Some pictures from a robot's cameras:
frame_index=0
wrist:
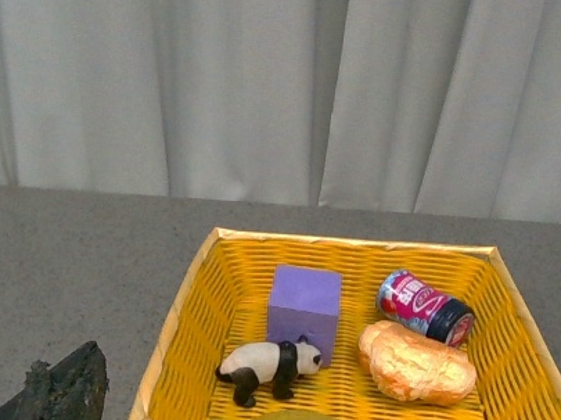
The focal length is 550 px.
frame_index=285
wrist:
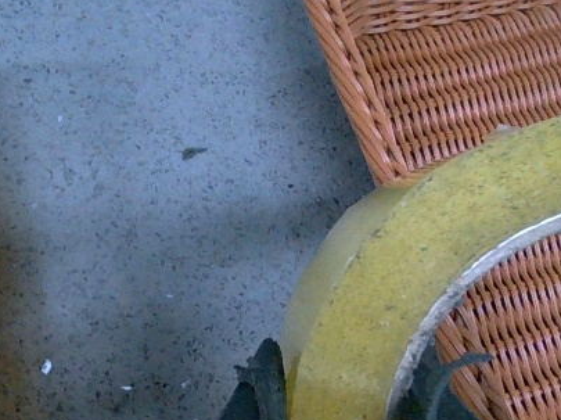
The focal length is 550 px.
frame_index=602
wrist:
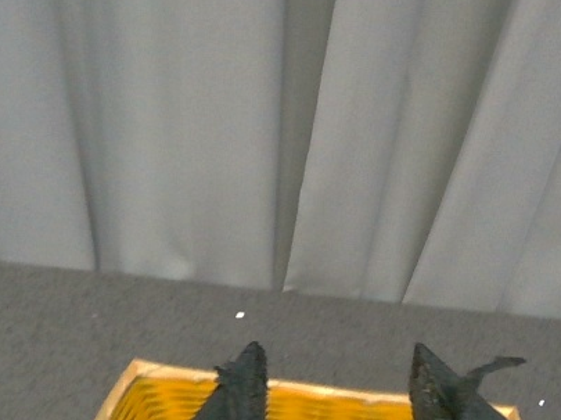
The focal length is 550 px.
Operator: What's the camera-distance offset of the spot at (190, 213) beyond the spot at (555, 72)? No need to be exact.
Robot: About 10 centimetres.
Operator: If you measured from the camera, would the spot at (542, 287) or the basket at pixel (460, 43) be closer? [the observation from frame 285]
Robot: The spot at (542, 287).
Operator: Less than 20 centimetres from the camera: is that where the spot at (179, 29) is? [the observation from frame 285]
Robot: No.
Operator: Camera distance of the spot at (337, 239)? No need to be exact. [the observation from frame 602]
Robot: About 54 centimetres.
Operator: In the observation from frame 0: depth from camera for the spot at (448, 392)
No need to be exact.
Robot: About 41 centimetres.
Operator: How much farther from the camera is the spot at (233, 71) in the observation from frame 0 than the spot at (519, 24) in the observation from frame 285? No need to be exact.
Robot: 30 centimetres.
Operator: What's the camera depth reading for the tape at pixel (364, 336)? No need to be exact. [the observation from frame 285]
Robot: About 8 centimetres.
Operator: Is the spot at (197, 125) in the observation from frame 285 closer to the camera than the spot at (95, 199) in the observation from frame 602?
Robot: Yes.
